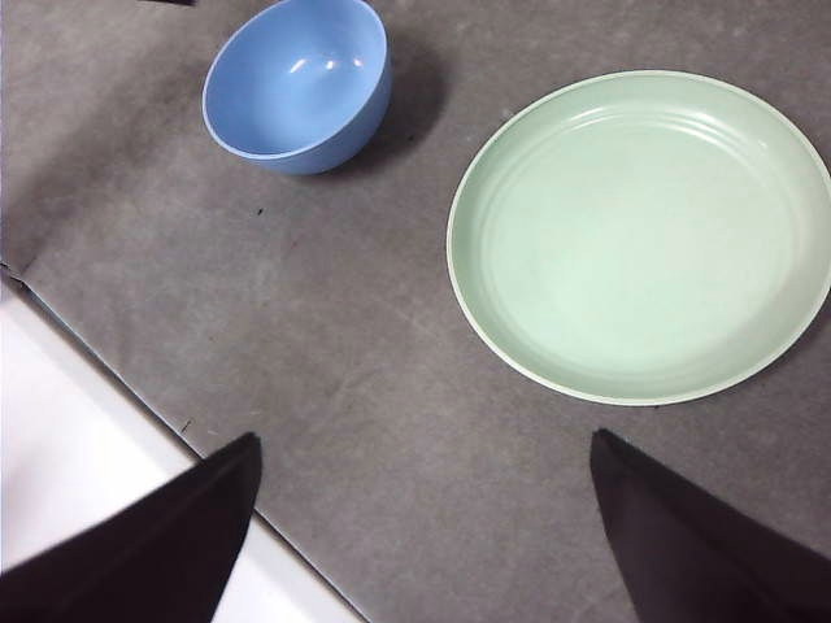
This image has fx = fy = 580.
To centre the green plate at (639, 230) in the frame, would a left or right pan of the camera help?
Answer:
right
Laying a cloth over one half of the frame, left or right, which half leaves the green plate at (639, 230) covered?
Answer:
right
